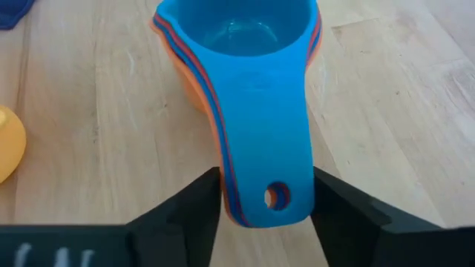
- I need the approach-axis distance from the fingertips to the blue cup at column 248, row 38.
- The blue cup at column 248, row 38 is 4.3 cm ahead.
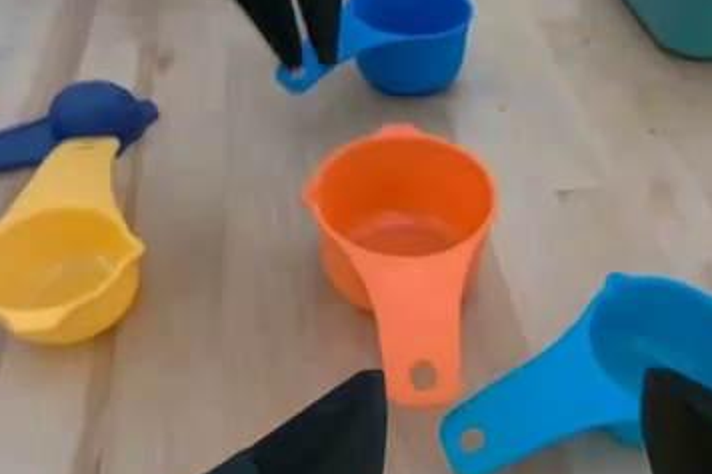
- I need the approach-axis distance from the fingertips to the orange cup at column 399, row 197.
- The orange cup at column 399, row 197 is 23.3 cm ahead.
